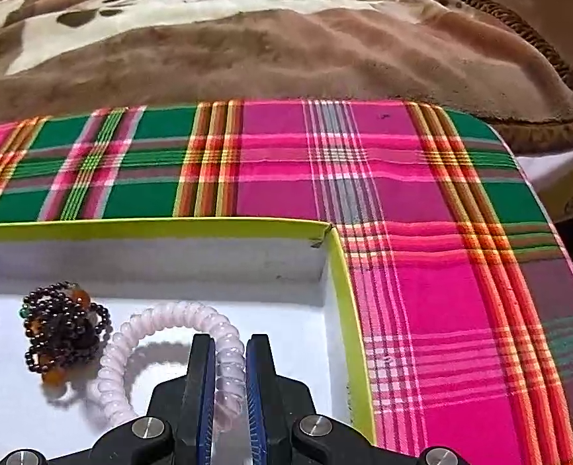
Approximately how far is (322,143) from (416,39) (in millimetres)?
376

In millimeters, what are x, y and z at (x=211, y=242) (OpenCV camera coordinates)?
(-28, 4, 150)

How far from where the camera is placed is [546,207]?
53.4cm

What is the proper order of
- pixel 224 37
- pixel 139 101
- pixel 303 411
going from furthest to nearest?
pixel 224 37, pixel 139 101, pixel 303 411

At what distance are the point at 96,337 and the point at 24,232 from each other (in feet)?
0.181

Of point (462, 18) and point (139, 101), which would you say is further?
point (462, 18)

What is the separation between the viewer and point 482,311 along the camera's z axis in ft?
0.532

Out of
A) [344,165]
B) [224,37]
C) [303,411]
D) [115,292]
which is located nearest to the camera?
[303,411]

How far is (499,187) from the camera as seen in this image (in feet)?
0.719

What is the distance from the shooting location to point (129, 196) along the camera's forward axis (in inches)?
7.84

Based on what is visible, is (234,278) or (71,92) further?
(71,92)

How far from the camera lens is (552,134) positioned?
435mm

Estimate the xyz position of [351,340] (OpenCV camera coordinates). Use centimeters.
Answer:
(2.1, 3.3, 12.2)

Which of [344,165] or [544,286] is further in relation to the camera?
[344,165]

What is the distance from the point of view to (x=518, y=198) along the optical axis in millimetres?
214

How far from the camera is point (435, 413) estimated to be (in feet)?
0.435

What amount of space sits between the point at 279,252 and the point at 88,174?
0.131 meters

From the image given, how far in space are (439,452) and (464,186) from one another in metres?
0.180

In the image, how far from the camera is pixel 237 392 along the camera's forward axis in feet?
0.373

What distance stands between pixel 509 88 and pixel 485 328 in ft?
1.374

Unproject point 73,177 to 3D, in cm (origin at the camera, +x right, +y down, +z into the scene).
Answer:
(-12.1, -3.3, 20.9)

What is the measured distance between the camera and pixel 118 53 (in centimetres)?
45.3

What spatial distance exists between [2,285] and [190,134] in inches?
5.47
